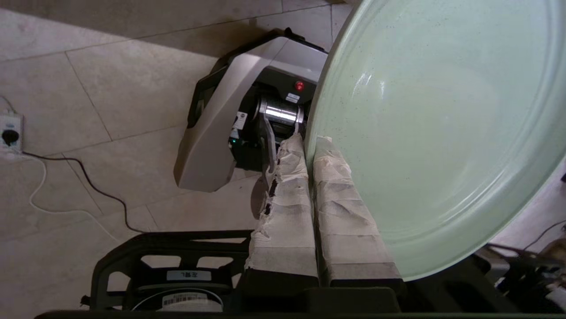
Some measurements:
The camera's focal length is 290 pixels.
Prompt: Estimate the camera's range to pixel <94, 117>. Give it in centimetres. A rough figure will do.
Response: 101 centimetres.

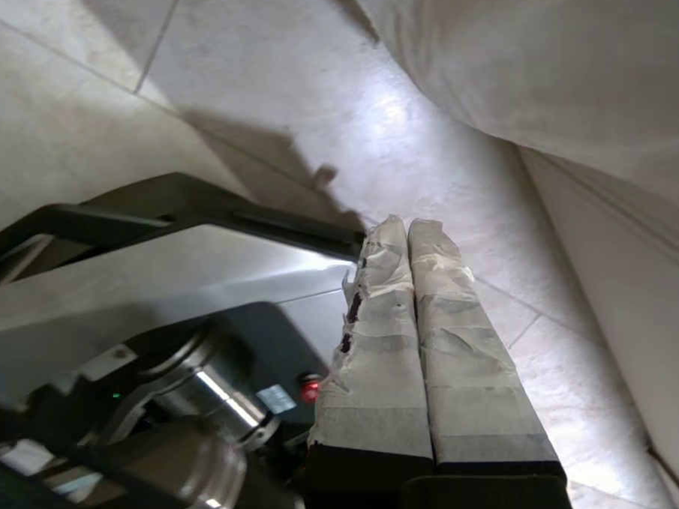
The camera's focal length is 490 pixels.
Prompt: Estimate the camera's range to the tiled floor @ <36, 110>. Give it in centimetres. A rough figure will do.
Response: 60 centimetres.

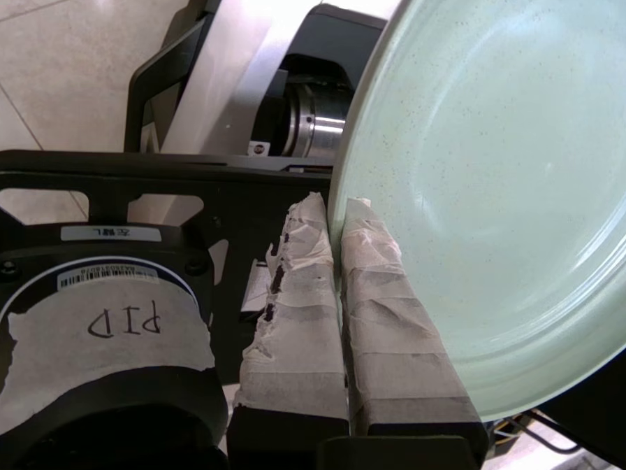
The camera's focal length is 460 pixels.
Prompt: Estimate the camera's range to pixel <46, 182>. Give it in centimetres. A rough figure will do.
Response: 18 centimetres.

